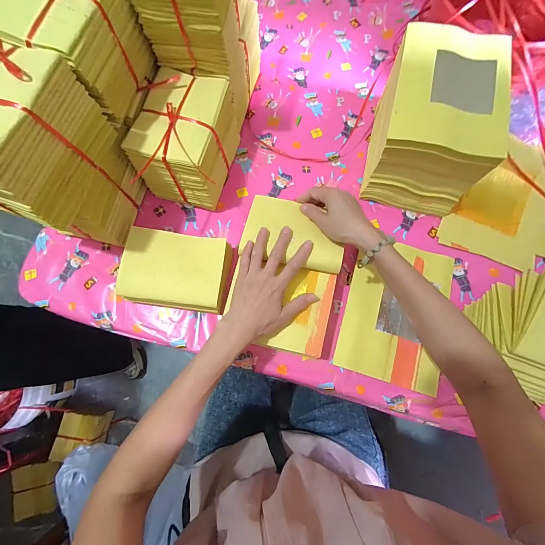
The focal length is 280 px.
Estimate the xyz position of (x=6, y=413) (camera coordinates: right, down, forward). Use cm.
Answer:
(-90.0, 47.8, 96.2)

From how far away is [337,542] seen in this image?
247 mm

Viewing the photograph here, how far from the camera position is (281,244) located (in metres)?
0.422

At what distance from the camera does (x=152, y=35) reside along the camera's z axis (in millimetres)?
410

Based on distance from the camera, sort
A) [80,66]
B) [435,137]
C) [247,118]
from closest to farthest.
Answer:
[80,66]
[435,137]
[247,118]

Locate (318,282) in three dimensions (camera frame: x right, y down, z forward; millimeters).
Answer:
(73, 15, 444)

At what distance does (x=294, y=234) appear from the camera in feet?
1.443

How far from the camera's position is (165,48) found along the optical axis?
0.427 meters

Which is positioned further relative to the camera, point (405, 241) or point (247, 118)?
point (247, 118)

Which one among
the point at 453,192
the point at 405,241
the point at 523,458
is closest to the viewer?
the point at 523,458

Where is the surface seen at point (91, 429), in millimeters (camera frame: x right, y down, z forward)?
(-649, 562, 1019)

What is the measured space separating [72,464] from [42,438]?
376 mm

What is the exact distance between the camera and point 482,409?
0.993ft

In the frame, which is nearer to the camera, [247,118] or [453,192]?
[453,192]

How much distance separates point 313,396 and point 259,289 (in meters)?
0.327

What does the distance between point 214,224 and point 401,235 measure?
0.342m

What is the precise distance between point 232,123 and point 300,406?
0.585 meters

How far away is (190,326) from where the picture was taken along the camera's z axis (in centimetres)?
48.2

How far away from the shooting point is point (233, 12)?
16.41 inches

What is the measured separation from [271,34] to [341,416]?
83.5cm

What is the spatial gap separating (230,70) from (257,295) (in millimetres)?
359

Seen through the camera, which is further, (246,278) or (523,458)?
(246,278)

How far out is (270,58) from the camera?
2.024ft
